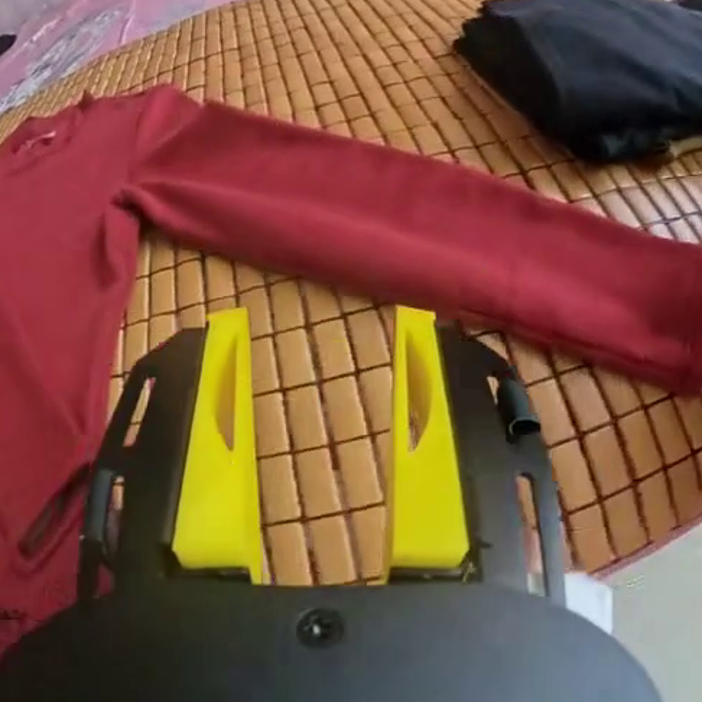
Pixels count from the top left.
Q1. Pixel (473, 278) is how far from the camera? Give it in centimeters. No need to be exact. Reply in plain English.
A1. As far as I can tell, pixel (473, 278) is 24 cm from the camera.

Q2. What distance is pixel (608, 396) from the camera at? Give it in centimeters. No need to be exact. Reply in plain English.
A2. Seen from the camera, pixel (608, 396) lies at a depth of 22 cm.

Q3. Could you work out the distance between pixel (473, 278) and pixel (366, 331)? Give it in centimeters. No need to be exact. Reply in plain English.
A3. Pixel (473, 278) and pixel (366, 331) sit about 8 cm from each other.

